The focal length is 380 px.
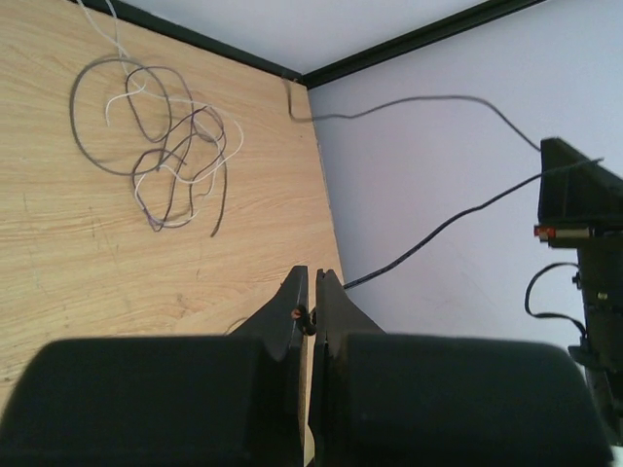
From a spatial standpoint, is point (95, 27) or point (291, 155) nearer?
point (95, 27)

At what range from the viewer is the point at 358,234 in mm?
904

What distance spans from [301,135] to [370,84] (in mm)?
201

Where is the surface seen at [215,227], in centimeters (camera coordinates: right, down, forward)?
(-13.7, -0.6, 54.6)

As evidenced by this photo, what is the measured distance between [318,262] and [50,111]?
520 mm

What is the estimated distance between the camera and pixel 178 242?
487 millimetres

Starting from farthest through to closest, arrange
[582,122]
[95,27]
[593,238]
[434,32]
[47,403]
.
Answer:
[434,32] > [582,122] > [95,27] > [593,238] > [47,403]

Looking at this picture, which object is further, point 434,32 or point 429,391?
point 434,32

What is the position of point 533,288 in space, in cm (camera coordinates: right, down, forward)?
(43.4, 11.2, 74.0)

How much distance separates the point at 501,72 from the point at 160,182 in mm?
639

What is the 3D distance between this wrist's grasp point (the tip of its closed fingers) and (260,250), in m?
0.48

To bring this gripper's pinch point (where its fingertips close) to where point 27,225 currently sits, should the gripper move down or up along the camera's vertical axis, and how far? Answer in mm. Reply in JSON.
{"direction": "up", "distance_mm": 23}

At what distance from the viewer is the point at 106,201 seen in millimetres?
413

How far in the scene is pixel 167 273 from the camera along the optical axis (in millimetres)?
467

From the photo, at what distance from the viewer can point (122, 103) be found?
44.3 cm

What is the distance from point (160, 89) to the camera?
0.49 m

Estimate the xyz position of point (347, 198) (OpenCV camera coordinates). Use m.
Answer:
(0.083, -0.076, 0.904)

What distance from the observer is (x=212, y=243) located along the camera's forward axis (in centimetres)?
53.8

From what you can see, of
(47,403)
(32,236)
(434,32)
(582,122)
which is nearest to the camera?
(47,403)

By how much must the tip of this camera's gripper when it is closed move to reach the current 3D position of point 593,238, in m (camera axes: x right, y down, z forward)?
(0.236, -0.011, 0.159)

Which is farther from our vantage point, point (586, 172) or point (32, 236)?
point (32, 236)

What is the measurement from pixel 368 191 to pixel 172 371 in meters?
0.86

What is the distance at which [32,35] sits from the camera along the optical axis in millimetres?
371

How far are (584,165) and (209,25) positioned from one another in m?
0.54

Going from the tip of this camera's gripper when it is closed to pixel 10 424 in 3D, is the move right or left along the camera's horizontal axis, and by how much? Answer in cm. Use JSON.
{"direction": "left", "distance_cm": 1.8}

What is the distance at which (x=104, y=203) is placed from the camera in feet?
1.35

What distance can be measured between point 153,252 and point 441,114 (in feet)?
2.01
